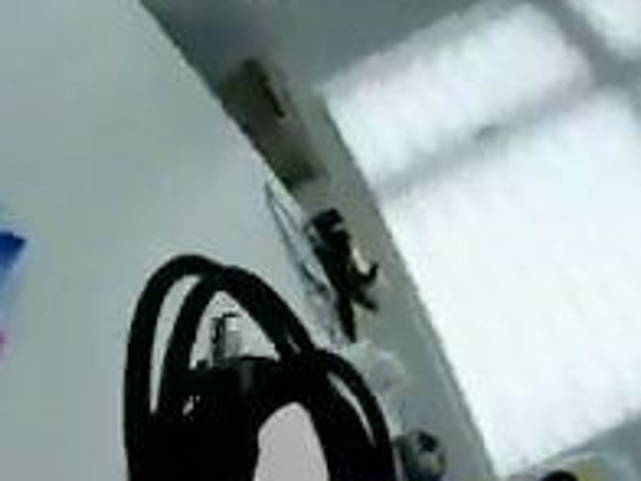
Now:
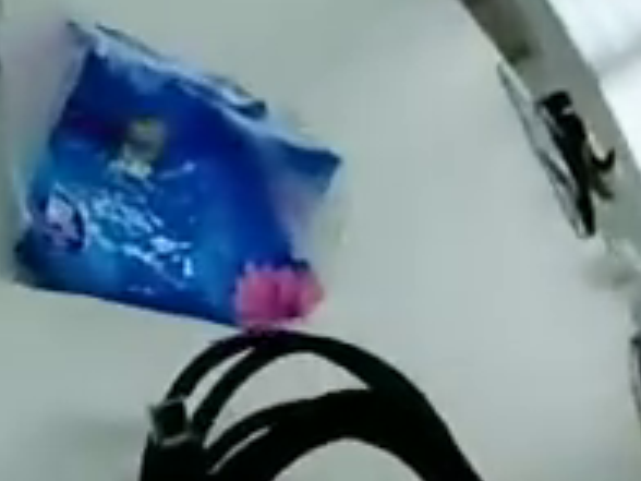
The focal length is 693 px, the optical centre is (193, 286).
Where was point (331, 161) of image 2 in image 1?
[18, 244]
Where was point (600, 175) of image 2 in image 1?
[362, 287]
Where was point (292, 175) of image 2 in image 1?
out of view
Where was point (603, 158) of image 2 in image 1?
[366, 272]
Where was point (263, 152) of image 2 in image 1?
out of view
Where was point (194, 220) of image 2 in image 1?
out of view
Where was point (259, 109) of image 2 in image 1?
out of view
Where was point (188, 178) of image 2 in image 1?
out of view
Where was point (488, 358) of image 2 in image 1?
hidden
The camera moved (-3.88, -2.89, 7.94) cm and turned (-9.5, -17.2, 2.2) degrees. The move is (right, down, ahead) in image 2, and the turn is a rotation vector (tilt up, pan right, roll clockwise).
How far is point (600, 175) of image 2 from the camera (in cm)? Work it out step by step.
Same point in image 1: (362, 287)
Lens distortion: too large to triangulate
Depth ≈ 129.7 cm
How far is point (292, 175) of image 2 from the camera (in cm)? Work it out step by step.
Same point in image 1: out of view, so can't triangulate
Depth ≈ 25.6 cm
